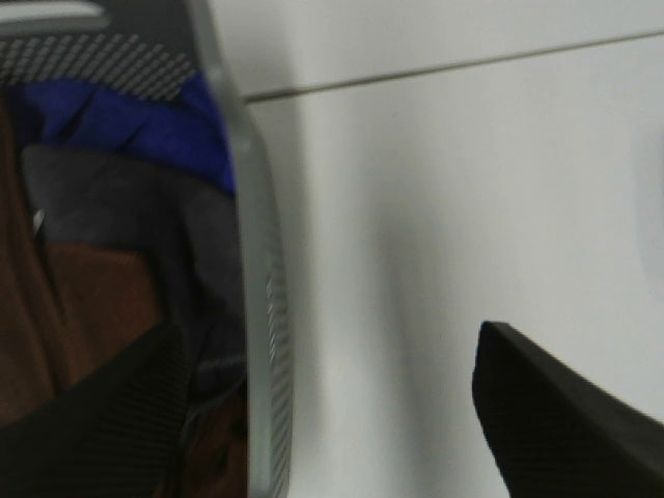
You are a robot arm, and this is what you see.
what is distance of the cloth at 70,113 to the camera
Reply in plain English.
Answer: Relative to the camera, the cloth at 70,113 sits at a depth of 14.4in.
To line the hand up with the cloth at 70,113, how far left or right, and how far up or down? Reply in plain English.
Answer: The alignment correction needed for the cloth at 70,113 in the gripper's own frame is 7.1in left and 0.7in up.
